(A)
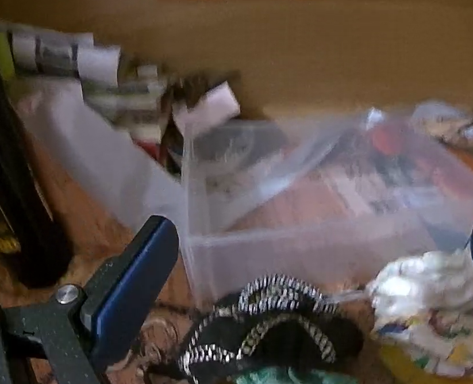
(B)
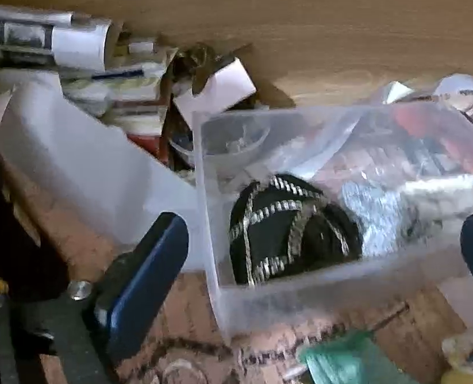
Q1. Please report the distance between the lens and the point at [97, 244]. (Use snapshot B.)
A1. 0.228 meters

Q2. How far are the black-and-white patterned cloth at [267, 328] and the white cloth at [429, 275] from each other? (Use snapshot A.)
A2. 0.131 meters

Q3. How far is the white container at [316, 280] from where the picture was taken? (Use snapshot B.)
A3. 0.182 meters

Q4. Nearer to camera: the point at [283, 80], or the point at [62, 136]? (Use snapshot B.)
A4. the point at [62, 136]

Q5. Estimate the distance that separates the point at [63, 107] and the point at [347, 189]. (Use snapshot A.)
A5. 0.309 meters

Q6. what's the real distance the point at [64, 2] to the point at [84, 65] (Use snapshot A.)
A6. 0.157 meters

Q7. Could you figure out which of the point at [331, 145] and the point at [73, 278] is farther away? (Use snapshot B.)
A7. the point at [331, 145]

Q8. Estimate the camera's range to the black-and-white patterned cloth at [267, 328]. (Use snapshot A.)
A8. 0.185 meters

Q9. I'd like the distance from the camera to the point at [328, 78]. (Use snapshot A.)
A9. 0.446 meters

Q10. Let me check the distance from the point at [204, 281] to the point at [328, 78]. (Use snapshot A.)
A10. 0.326 meters

